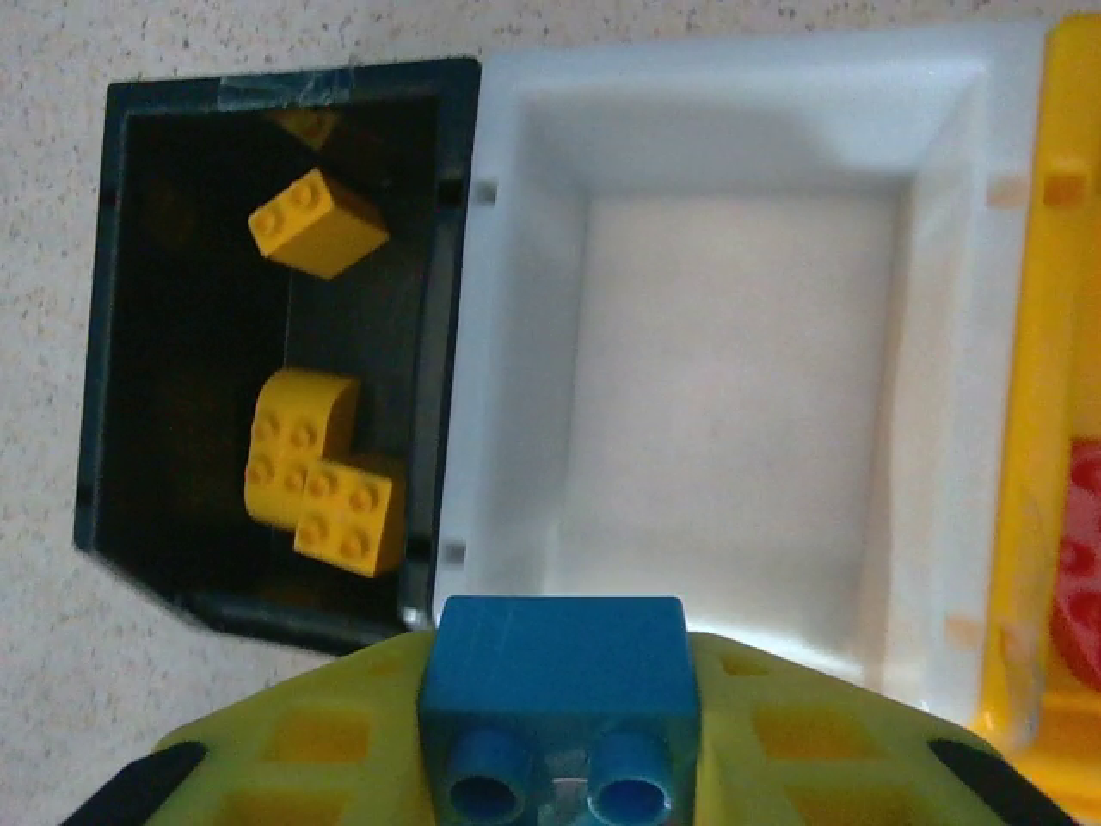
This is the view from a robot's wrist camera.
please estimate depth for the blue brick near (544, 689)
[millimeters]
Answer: About 73 mm
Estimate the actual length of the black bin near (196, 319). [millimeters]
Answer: About 181 mm
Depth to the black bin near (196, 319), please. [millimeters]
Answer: About 228 mm
